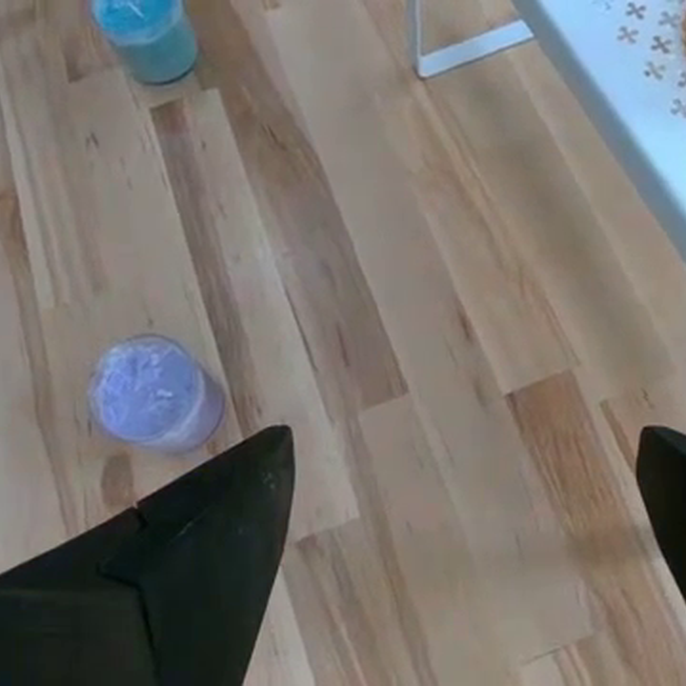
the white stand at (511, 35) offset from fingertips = 4.7cm to the right, 10.4cm up and 34.5cm forward
